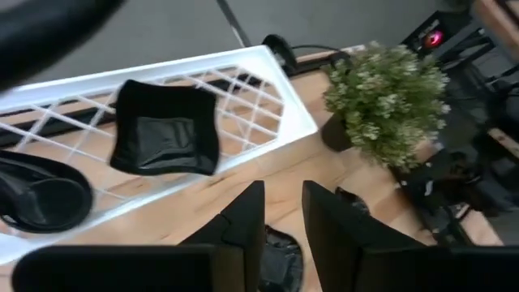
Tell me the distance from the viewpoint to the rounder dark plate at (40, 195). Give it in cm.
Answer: 18.9
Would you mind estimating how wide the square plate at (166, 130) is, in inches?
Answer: 3.5
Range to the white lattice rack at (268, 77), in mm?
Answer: 348
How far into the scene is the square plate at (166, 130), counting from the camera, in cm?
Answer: 24.5
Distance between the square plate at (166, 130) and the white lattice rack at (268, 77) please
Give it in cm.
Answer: 16.2
